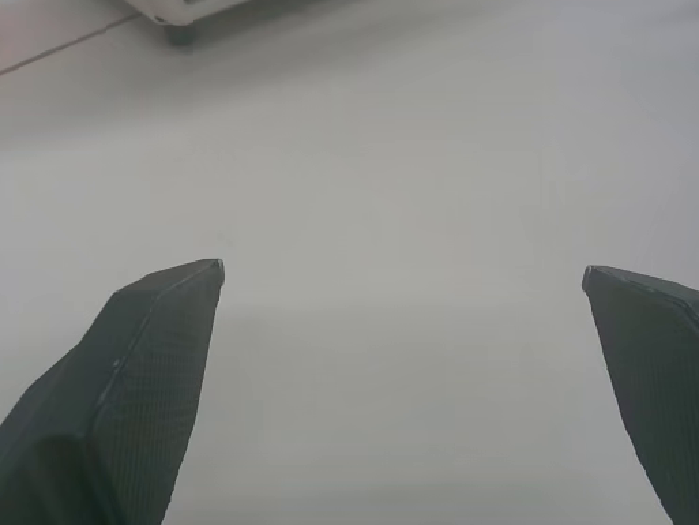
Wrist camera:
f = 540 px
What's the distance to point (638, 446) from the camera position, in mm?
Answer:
about 81 millimeters
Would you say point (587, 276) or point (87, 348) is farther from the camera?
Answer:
point (587, 276)
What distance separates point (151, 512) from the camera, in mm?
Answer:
about 70 millimeters
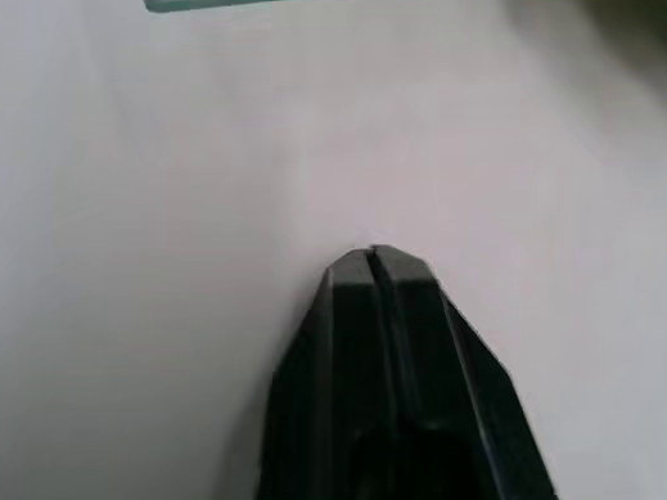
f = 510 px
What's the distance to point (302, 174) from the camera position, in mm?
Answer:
about 109 millimeters
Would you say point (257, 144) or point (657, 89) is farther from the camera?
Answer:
point (657, 89)
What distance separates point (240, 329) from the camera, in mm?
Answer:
about 91 millimeters
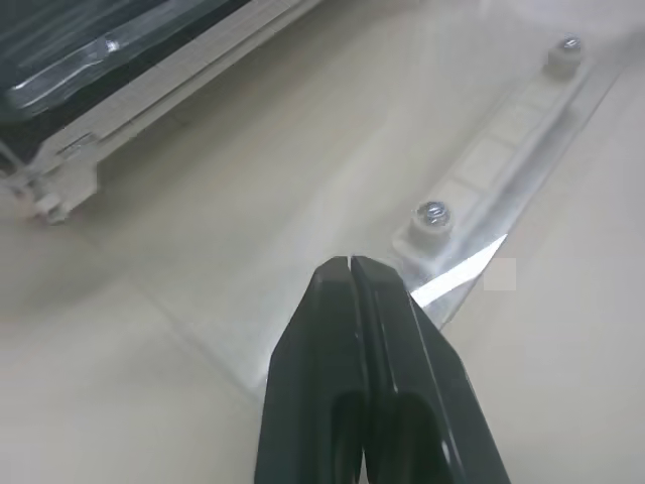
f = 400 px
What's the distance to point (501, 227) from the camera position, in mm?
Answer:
about 128 millimeters
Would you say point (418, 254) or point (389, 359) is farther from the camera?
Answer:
point (418, 254)
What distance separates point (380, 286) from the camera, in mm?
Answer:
about 74 millimeters
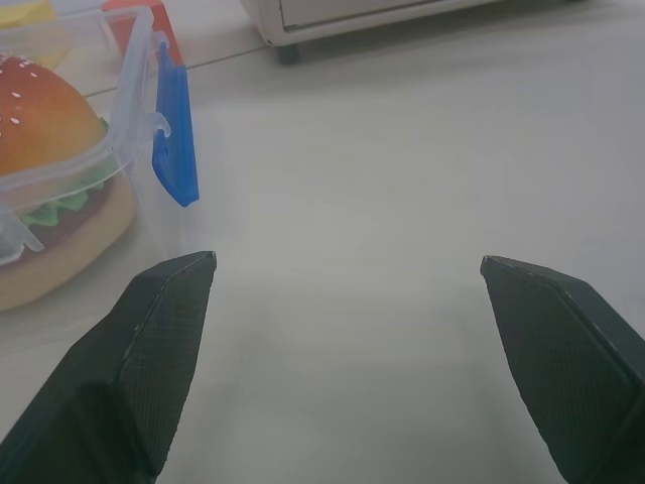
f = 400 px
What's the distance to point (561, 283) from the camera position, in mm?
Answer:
about 73 millimeters
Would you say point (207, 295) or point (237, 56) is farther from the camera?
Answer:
point (237, 56)
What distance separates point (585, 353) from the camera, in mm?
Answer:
about 64 millimeters
